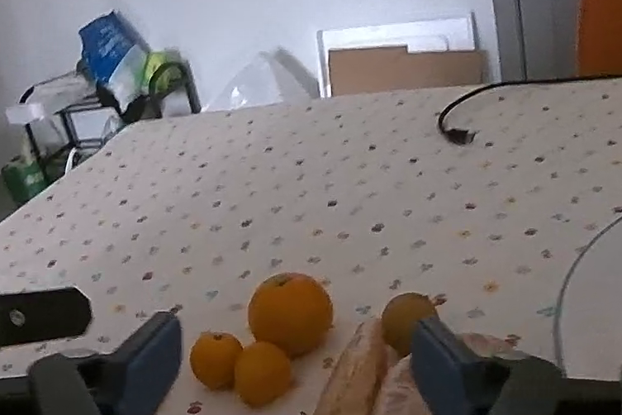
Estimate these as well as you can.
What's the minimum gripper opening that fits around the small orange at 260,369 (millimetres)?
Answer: roughly 24 millimetres
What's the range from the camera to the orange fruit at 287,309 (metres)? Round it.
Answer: roughly 0.27 metres
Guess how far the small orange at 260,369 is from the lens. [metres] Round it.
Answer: roughly 0.25 metres
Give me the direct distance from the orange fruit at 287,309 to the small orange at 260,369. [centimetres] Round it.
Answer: roughly 3 centimetres
